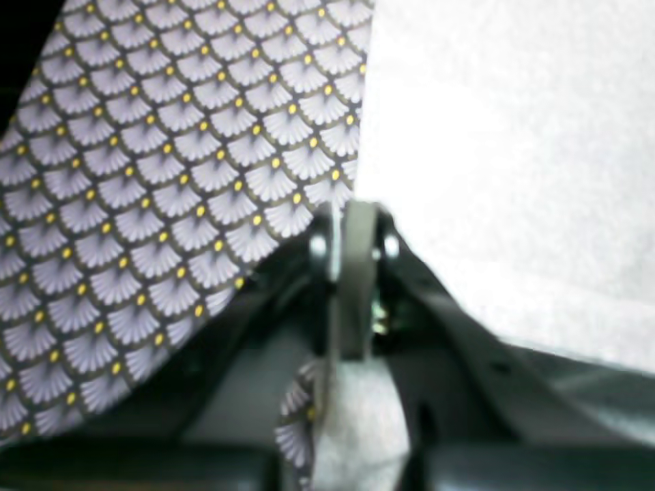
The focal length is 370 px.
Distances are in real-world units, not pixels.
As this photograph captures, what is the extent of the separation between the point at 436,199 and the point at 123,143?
20.9 centimetres

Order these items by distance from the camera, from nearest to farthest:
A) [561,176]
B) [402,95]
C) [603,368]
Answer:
[603,368] → [561,176] → [402,95]

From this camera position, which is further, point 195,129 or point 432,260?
point 195,129

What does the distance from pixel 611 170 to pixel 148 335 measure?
28.6 centimetres

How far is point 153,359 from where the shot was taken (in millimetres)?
214

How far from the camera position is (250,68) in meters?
0.259

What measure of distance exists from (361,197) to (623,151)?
157 mm

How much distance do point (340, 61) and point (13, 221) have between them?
0.241 m

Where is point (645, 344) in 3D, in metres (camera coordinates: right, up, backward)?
(0.164, -0.051, -0.181)

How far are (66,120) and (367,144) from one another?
0.692 ft

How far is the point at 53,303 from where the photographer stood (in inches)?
9.11

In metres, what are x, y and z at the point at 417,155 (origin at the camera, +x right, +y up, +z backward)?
(0.056, 0.056, -0.227)

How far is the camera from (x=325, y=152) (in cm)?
23.6

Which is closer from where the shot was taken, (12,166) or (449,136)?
(449,136)

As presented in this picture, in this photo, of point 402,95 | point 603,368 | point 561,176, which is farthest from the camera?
point 402,95

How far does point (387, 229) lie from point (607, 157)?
0.190 meters

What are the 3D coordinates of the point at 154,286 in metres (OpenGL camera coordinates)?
(-0.103, -0.024, -0.226)

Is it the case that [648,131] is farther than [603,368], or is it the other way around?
[648,131]

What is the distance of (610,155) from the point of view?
0.691ft

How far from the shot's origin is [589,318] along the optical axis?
7.43 inches

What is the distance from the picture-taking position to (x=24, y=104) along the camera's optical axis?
0.274 m

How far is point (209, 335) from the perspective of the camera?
0.229 ft

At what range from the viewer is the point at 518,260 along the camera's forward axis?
202mm
